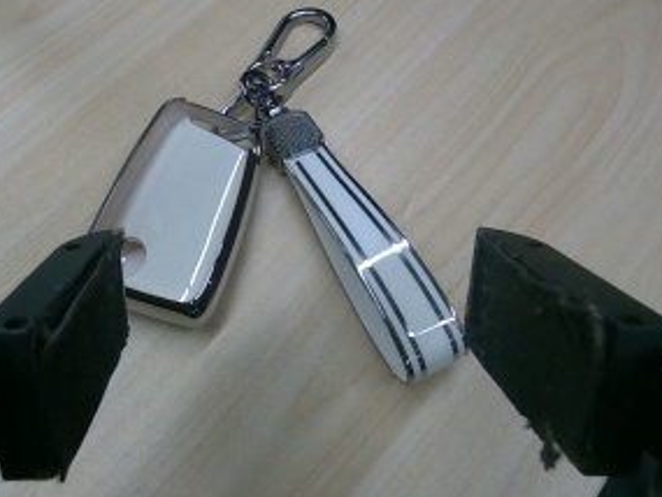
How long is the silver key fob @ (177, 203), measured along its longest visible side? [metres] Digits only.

0.068

